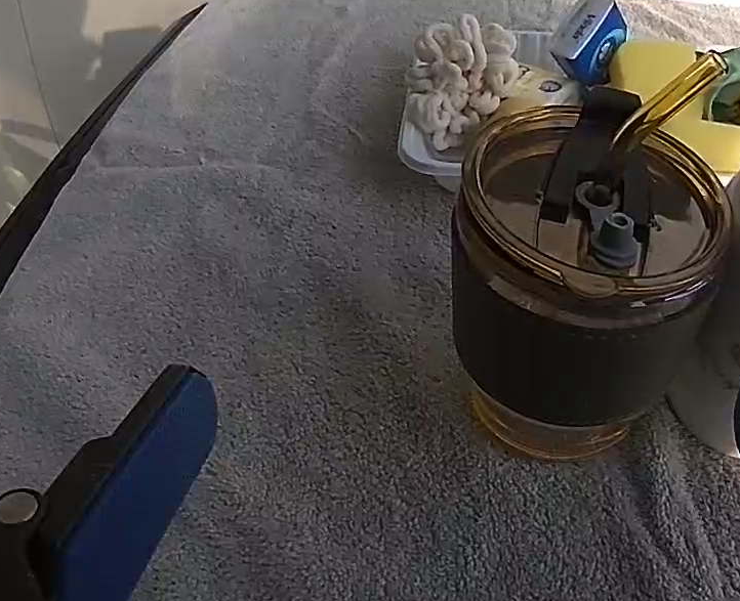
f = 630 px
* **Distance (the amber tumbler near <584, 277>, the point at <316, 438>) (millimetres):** 135
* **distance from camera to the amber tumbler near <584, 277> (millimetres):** 155
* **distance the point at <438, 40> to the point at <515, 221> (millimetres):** 213
